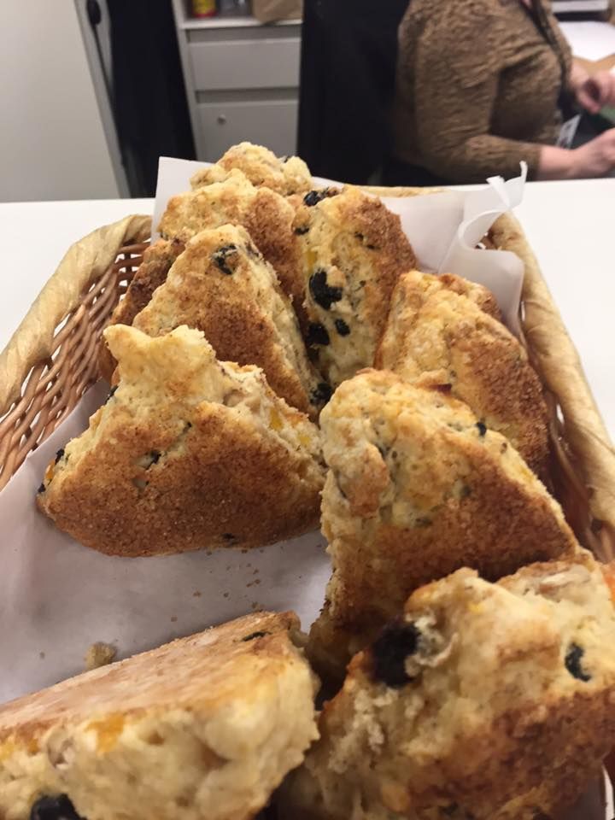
**Question:** For this image, determine the depth of the stainless steel drawer near (246, 63).
A) 15.29 metres
B) 31.15 metres
C) 3.68 metres
D) 7.50 metres
**Answer:** C

